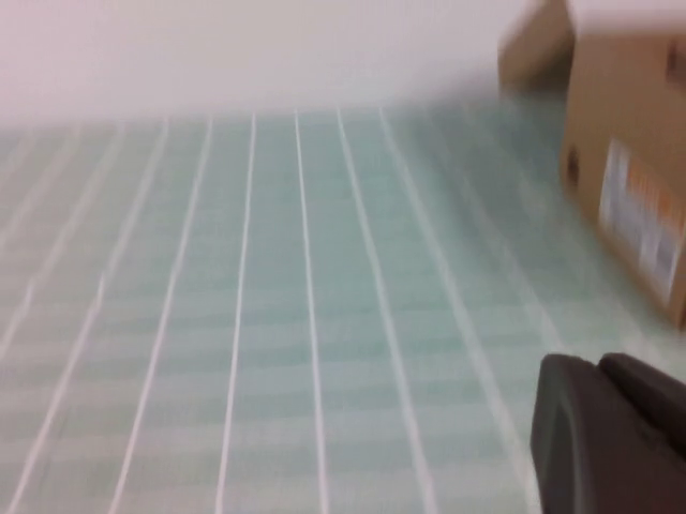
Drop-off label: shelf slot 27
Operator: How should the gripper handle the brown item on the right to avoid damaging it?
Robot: Grip gently, don't crush it
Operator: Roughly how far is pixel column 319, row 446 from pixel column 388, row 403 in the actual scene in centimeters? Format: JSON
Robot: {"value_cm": 4.5}
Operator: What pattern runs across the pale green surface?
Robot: White grid lines
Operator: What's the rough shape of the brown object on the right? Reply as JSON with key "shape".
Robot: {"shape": "boxy"}
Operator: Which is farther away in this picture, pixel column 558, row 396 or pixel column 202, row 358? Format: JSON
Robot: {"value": "pixel column 202, row 358"}
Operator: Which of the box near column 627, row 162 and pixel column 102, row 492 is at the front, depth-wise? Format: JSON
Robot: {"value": "pixel column 102, row 492"}
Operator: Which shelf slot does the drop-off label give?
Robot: The label gives shelf slot 27.
